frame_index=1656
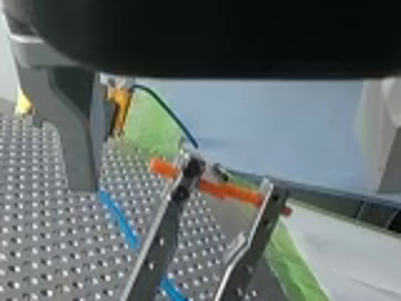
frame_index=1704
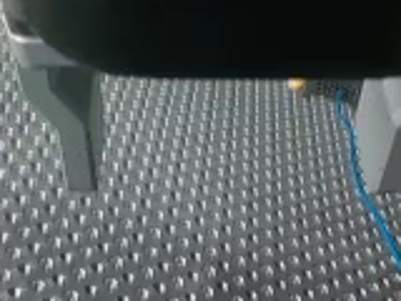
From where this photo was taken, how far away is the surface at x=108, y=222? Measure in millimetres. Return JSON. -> {"result_mm": 499}
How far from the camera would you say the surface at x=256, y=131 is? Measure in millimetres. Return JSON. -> {"result_mm": 673}
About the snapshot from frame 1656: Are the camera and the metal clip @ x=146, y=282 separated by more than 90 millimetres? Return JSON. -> {"result": true}
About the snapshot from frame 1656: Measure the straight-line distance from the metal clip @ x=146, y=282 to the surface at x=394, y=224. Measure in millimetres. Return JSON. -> {"result_mm": 860}
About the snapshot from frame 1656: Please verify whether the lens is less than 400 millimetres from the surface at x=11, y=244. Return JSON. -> {"result": false}
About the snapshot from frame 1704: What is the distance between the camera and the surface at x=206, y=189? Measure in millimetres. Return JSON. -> {"result_mm": 570}
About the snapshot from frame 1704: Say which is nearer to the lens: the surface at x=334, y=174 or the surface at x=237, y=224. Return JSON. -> {"result": "surface at x=237, y=224"}
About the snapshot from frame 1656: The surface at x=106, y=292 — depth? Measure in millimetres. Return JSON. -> {"result_mm": 483}
